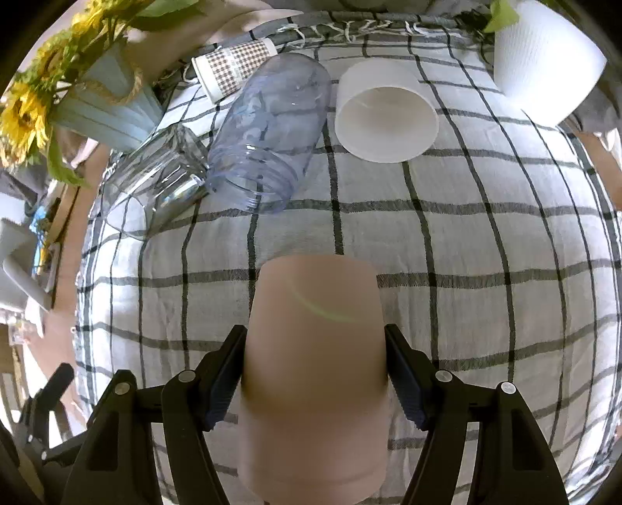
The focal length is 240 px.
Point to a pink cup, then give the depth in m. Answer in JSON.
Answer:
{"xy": [315, 350], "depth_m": 0.083}

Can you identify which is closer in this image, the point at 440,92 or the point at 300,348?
the point at 300,348

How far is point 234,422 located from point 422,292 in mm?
157

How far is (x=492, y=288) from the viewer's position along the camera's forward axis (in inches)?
4.97

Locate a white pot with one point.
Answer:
[544, 58]

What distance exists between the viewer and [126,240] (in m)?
0.204

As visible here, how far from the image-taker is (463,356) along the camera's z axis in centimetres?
12.1

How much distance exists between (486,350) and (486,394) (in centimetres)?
7.3

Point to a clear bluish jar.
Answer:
[271, 132]

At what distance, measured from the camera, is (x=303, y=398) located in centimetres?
7.6

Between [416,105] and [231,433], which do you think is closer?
[416,105]

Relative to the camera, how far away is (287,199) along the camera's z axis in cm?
15.2

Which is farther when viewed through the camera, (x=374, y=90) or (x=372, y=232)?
(x=372, y=232)

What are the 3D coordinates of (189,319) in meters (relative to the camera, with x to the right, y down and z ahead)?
(-0.097, 0.041, 0.165)

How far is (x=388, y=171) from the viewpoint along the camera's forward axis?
0.161 meters

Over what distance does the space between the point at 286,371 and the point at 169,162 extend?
0.159 meters

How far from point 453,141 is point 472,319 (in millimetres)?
144

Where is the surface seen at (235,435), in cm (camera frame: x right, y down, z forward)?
(-5.7, 12.3, 13.7)

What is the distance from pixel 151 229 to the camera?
19.5 centimetres

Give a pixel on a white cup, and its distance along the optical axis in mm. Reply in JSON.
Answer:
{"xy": [385, 117], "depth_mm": 125}

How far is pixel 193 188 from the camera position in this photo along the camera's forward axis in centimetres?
17.5
